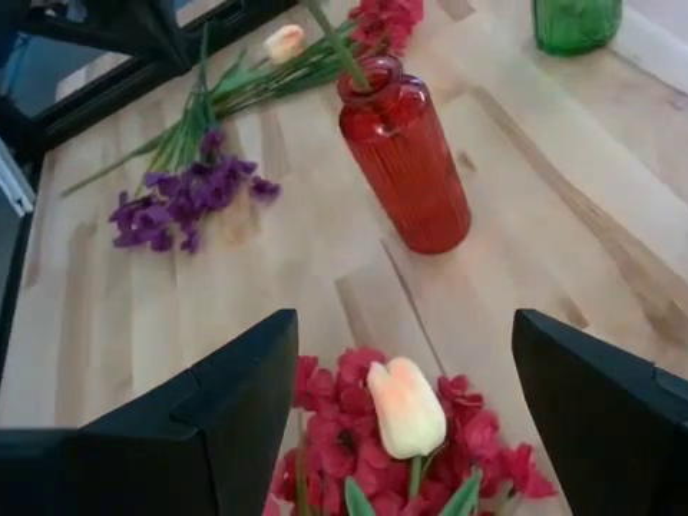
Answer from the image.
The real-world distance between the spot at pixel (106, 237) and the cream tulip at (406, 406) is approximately 39.6 centimeters.
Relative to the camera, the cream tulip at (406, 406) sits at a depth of 20.7 centimeters.
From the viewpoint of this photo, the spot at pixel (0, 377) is 43.4 centimeters away.
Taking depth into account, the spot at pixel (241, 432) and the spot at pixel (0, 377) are 47.3 centimeters apart.
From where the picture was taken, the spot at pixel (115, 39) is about 56.6 centimeters away.
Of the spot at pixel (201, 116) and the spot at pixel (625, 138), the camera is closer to the spot at pixel (625, 138).
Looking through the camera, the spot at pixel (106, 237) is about 48.5 centimeters away.
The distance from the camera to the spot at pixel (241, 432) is 7.0 centimeters.
